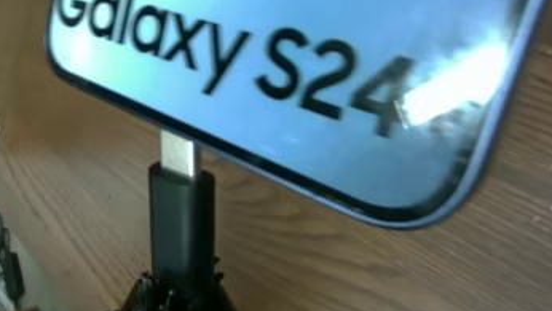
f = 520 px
1. For this image, determine the depth of the spot at pixel 8,182. Give it in cm. Format: JSON
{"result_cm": 72.2}
2. More than 80 cm between the camera and the spot at pixel 465,219? Format: JSON
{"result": false}
3. Give me the direct distance from the spot at pixel 300,96 to the spot at pixel 527,7. Give it in cm. Format: JSON
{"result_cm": 2.4}
4. Could you estimate how far the spot at pixel 19,208 is from the camera (cm)? Format: JSON
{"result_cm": 69.5}
5. Quick one: depth of the spot at pixel 101,201 (cm)? Format: JSON
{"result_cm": 57.6}
6. How much distance separates the camera from the spot at pixel 205,295 (cm)? Format: JSON
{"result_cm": 8.3}
7. What distance is the spot at pixel 527,7 from the camera at (cm)? Format: JSON
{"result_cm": 5.1}
